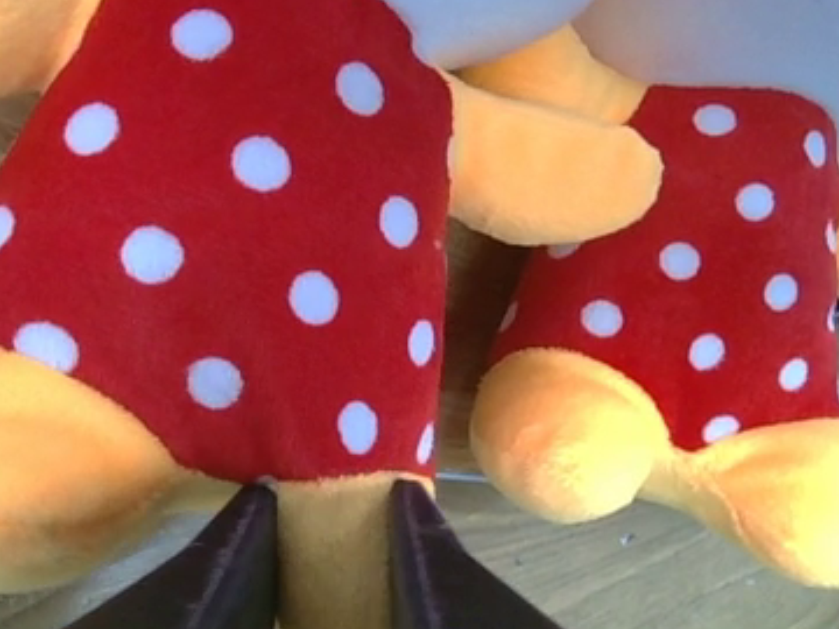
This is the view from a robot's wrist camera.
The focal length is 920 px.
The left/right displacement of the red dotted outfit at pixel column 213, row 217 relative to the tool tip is 1.6cm left.
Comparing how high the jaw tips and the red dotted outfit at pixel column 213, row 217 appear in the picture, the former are lower.
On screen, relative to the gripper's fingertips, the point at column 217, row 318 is higher.
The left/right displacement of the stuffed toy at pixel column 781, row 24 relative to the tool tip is 9.1cm right.
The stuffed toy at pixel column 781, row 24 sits 18.8cm from the camera.
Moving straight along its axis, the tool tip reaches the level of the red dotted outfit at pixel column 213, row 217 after 1.8cm.
